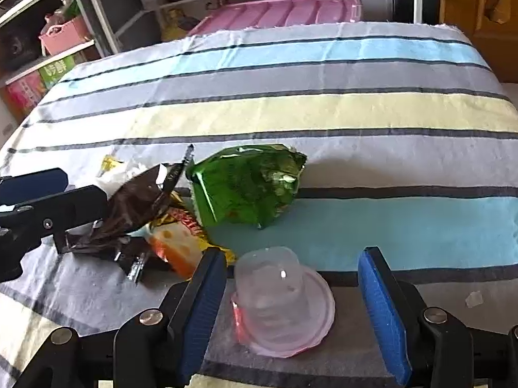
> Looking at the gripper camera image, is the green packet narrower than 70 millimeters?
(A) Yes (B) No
(A) Yes
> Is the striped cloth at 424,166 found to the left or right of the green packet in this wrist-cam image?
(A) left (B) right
(B) right
